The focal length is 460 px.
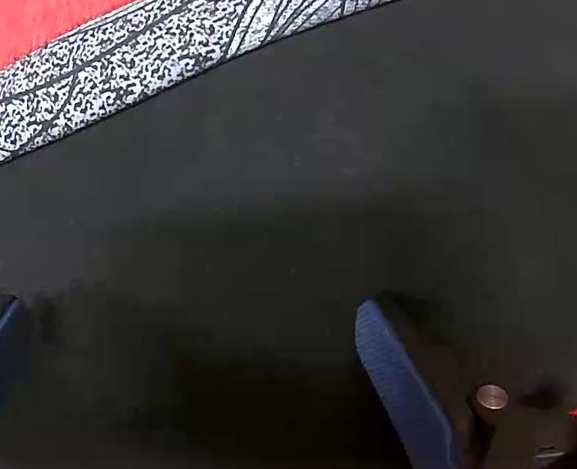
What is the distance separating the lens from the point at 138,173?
119mm

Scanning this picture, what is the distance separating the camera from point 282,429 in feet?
0.350

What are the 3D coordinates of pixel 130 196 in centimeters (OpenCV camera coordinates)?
(-4.2, -1.0, 11.8)

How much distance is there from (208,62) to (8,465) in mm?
131

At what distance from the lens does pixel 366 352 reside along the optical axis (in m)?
0.106

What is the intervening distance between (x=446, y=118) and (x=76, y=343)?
0.117 metres

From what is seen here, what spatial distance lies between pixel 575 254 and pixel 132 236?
12.2 cm

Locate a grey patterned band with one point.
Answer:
(113, 68)

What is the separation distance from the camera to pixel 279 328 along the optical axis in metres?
0.112

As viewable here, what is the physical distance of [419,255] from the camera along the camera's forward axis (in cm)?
11.5

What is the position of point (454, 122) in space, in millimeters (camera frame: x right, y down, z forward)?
(47, -29, 121)

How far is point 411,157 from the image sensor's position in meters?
0.119

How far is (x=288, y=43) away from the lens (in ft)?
0.410

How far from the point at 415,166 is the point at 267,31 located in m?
0.056

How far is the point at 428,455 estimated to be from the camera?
0.076m
